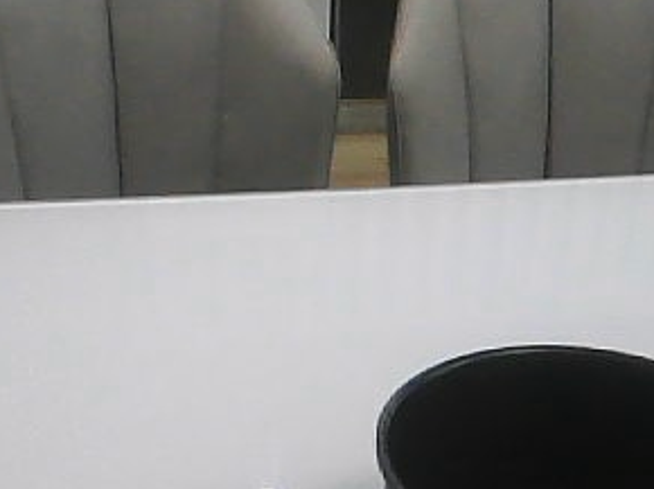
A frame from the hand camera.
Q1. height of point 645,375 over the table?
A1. It's 9.0 cm up.

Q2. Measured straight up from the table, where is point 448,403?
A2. Its height is 6.9 cm.

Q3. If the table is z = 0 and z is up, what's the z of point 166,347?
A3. It's 0.0 cm up.

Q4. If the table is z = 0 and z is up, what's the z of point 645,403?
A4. Its height is 7.7 cm.

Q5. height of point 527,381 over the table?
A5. It's 7.6 cm up.

